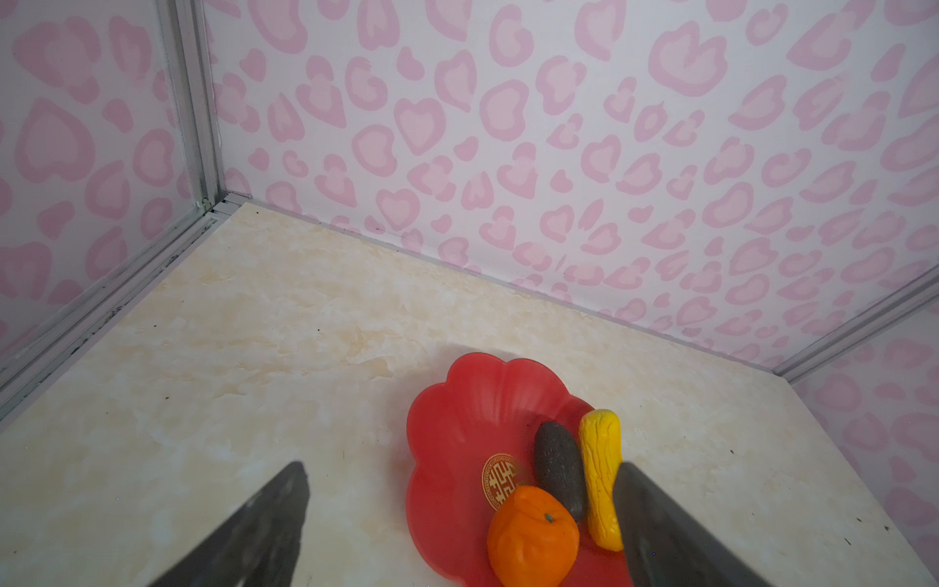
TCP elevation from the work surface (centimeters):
25.1
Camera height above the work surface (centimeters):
34.7
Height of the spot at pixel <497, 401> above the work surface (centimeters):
1.7
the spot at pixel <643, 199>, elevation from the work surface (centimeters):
20.3
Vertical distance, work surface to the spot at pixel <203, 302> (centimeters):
0.0
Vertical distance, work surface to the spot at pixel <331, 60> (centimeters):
21.6
